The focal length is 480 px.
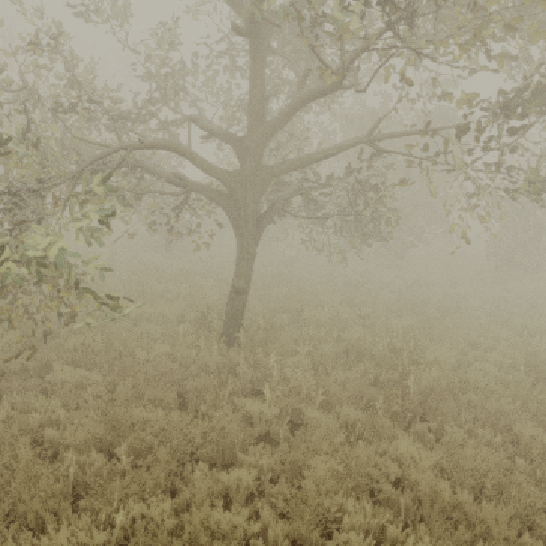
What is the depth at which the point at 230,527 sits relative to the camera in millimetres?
4424

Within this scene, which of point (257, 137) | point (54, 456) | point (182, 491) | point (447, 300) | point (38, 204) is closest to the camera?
point (182, 491)

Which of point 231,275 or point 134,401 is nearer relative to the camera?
point 134,401

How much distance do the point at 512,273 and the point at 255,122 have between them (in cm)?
1503

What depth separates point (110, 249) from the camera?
15.9m

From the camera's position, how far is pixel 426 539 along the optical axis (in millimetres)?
4596

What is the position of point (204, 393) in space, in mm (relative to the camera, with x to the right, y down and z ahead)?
(-1033, 1842, 7095)

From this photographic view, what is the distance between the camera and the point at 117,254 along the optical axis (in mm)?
15206

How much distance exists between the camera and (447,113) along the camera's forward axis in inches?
772

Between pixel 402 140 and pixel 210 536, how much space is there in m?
17.2

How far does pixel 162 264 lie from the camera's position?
15320mm

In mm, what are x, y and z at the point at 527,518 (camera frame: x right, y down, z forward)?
(2863, 2779, 5255)

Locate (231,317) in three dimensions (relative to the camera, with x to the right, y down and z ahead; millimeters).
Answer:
(-792, 876, 9088)

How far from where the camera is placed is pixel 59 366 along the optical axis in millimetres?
7543

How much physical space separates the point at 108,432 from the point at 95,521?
3.54ft

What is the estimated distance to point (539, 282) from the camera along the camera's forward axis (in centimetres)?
1756

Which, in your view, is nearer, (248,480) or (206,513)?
(206,513)

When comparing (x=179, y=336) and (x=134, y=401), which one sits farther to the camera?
(x=179, y=336)

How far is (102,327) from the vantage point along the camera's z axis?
29.2 feet

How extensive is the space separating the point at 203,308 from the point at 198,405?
3.73 metres

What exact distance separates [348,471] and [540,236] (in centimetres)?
1899

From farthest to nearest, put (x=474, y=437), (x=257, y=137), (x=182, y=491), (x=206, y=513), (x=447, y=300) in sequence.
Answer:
(x=447, y=300) > (x=257, y=137) > (x=474, y=437) > (x=182, y=491) > (x=206, y=513)

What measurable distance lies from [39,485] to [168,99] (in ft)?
31.2
